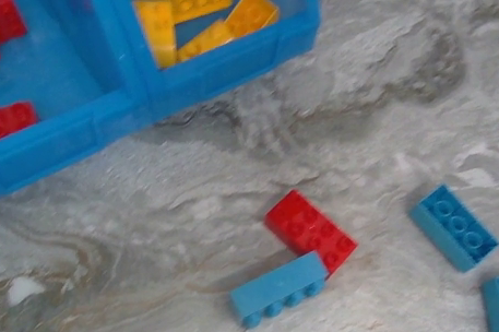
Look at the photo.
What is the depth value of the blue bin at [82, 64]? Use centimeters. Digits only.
34.8
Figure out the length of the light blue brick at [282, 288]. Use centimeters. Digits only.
6.5
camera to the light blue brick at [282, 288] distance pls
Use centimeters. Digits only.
27.5
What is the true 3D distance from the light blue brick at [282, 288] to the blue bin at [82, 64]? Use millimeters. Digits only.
250
